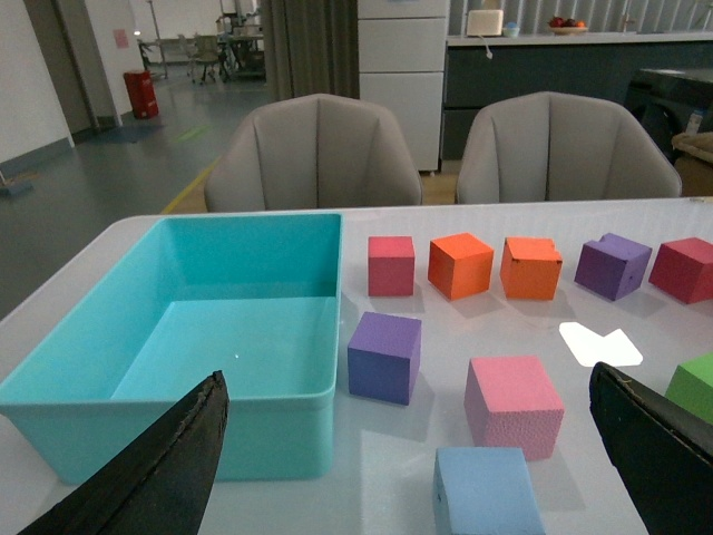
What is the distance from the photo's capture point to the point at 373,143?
987 mm

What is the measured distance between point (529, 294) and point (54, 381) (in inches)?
20.27

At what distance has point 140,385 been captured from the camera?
0.46m

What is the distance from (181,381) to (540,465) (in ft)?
1.15

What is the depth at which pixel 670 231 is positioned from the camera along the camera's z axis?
74.4 centimetres

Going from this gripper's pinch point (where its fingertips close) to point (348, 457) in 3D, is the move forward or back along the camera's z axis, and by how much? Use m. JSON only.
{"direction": "forward", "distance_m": 0.274}

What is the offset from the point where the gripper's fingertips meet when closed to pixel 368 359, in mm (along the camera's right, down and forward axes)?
(2, 56, 301)

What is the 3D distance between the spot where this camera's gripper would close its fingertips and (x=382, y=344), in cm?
30.5

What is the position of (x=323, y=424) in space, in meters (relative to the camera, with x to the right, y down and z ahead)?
(-0.023, 0.107, 0.318)

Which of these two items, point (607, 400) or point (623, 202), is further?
point (623, 202)

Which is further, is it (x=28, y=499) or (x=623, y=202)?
(x=623, y=202)

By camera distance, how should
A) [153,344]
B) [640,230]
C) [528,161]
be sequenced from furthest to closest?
[528,161] > [640,230] > [153,344]

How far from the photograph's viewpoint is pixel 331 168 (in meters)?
1.03

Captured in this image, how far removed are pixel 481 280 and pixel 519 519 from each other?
0.35m

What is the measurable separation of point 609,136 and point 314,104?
0.67m

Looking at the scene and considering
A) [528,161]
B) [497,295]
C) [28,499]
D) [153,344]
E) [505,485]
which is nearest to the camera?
[505,485]

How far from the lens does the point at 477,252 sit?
21.85 inches

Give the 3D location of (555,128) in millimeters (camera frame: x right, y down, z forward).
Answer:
(451, -329, 1001)

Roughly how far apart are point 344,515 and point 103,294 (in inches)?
12.16

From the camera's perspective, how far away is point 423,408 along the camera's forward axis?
1.383 ft

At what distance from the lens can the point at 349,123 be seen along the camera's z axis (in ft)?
3.30

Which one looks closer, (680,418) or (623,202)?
(680,418)

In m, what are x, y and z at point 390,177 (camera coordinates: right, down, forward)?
(0.074, -0.207, 0.958)

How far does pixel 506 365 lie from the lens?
14.81 inches

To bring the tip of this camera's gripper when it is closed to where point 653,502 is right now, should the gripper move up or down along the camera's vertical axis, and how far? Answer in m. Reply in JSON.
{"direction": "down", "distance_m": 0.021}

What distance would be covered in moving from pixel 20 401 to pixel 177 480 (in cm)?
30.2

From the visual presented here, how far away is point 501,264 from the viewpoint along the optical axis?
600 millimetres
